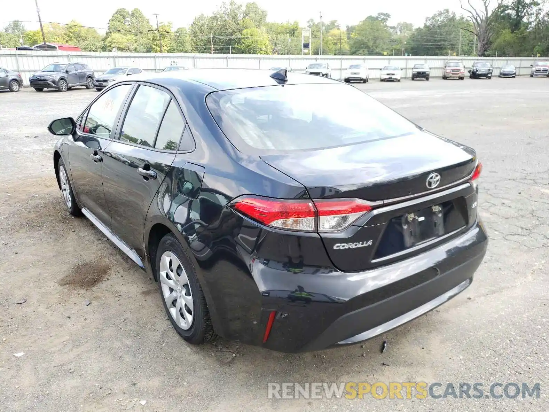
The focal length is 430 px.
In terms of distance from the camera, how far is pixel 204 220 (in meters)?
2.36

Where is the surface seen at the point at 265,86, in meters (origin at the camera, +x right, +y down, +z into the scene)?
(-0.07, -0.87, 3.11)

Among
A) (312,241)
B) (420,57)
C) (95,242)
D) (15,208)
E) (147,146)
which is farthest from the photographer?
(420,57)

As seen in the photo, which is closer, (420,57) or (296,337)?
(296,337)

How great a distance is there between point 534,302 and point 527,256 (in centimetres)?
85

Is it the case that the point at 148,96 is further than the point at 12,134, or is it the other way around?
the point at 12,134

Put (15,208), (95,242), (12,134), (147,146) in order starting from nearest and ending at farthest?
1. (147,146)
2. (95,242)
3. (15,208)
4. (12,134)

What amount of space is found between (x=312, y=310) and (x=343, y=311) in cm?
15

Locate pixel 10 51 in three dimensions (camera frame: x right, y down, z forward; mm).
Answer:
(-18638, -10921, 30462)

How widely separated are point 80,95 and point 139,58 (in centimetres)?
1514

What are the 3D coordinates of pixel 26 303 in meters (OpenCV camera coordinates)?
(-1.92, 0.76, 3.35)

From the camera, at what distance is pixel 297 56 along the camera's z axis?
4029cm

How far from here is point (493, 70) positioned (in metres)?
47.9

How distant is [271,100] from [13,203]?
171 inches

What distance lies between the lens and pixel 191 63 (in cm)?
3622

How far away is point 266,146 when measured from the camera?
248 centimetres

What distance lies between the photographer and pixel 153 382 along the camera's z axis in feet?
8.23

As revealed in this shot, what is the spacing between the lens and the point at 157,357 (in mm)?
2730

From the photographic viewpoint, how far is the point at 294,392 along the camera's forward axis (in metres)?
2.45

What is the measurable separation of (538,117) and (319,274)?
1294 cm

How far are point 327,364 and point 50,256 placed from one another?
9.61ft

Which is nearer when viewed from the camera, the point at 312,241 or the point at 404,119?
the point at 312,241

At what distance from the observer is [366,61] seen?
43298mm
